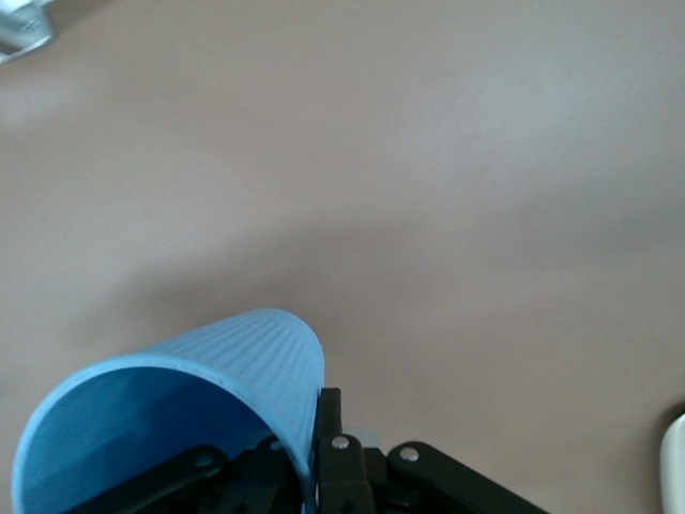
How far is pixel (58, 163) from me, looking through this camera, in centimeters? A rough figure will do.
49 centimeters
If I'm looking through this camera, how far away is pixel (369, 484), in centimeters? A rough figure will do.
10 centimeters
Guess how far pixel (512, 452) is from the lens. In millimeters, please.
476 millimeters
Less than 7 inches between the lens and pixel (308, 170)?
Nope
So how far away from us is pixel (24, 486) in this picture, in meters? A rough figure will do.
0.11 meters
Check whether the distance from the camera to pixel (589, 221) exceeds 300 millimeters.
Yep
